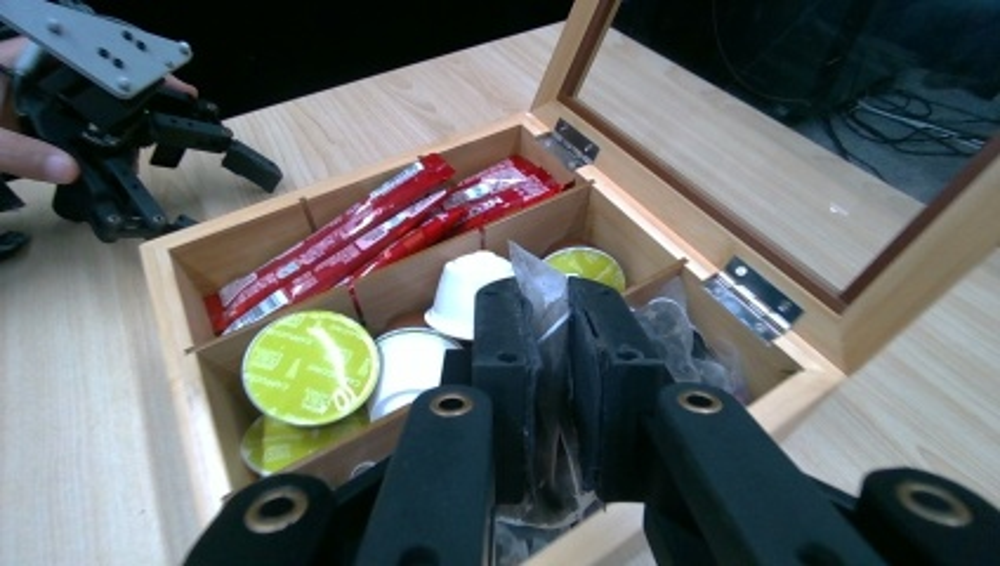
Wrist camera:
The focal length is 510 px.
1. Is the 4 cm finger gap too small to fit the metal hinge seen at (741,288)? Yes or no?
no
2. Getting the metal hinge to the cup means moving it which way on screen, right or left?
left
